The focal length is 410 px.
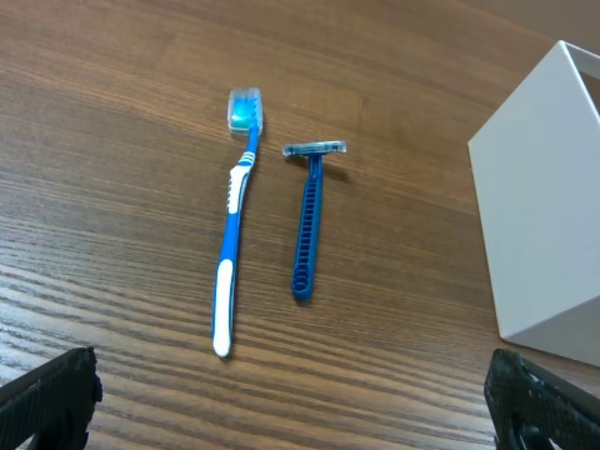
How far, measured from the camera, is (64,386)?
0.267ft

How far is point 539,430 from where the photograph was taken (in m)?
0.077

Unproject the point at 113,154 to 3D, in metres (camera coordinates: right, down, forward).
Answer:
(-0.113, -0.043, 0.244)

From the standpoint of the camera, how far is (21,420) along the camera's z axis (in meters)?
0.069

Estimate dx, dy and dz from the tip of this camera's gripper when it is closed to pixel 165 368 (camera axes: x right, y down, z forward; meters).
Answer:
(-0.061, 0.033, 0.093)

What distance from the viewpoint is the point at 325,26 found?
0.404 metres

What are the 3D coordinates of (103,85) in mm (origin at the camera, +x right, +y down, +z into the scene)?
(-134, -95, 273)

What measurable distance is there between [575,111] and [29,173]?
0.328 metres

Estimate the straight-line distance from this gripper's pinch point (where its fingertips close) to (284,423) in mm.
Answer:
113

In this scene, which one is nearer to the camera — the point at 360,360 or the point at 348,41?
the point at 360,360

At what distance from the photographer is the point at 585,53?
0.938 ft

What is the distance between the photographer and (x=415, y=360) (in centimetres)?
22.9

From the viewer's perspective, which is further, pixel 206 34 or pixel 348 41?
pixel 348 41

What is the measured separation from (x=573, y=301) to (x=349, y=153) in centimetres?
17.2

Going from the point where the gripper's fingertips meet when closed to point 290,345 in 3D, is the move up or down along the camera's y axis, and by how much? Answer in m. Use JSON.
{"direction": "down", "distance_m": 0.029}

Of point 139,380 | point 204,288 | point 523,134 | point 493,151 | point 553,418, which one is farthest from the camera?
point 493,151

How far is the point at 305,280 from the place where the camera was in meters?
0.225

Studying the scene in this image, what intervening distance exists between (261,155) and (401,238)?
0.365ft

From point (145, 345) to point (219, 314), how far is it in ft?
0.122

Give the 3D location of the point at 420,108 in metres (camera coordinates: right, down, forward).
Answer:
(0.110, -0.107, 0.372)

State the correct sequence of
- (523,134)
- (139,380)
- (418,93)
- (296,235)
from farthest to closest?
(418,93)
(523,134)
(296,235)
(139,380)

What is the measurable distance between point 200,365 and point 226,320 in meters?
0.024

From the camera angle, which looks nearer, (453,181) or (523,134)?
(523,134)

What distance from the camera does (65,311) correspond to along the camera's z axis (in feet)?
0.617

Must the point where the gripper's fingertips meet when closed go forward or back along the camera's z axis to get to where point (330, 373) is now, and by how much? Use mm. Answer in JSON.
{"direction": "forward", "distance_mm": 115}

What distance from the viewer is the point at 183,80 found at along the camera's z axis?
11.75 inches

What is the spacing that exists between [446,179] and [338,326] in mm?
168
